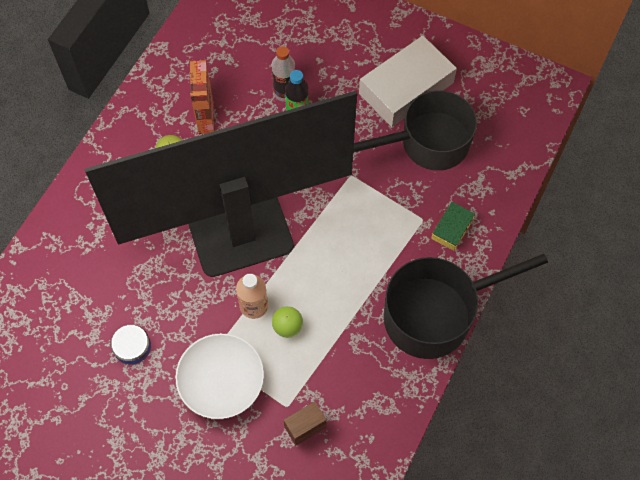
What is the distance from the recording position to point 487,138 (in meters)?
2.42

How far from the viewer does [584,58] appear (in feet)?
8.02

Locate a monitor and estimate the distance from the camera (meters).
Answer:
(229, 182), 2.045 meters

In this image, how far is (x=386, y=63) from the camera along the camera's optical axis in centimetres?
242.6

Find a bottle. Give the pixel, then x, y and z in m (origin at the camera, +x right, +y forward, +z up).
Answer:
(281, 71), at (-0.092, 2.342, 0.401)

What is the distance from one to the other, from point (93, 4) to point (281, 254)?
1.52 metres

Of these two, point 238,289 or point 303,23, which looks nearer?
point 238,289

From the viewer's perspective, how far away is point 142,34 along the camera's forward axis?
367.5 centimetres

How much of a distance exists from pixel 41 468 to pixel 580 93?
1.56 metres

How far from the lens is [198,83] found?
2272 mm

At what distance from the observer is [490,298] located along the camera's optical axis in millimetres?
3244

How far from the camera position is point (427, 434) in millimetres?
3056

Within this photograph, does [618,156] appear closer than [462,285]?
No

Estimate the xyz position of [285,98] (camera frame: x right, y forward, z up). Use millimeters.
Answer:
(-83, 2369, 341)

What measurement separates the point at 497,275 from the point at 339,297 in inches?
14.23

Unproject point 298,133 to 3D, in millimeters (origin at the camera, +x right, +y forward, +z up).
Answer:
(-43, 1969, 213)

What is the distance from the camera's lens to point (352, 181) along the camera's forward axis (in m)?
2.36

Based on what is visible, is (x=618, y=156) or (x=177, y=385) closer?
(x=177, y=385)

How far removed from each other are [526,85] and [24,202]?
180.3cm
